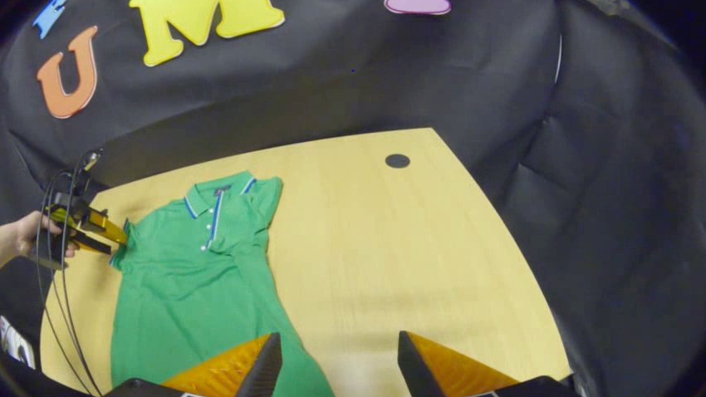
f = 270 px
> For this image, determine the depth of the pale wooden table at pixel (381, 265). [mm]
It's roughly 374 mm from the lens.
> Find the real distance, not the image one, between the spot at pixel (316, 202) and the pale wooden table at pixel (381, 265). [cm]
Straight line: 19.5 cm.
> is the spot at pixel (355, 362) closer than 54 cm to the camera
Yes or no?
Yes.
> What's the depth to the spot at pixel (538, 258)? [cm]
Estimated at 76.6 cm.
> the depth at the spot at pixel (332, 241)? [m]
I'd estimate 0.419 m.
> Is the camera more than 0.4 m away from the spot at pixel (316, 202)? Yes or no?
Yes.
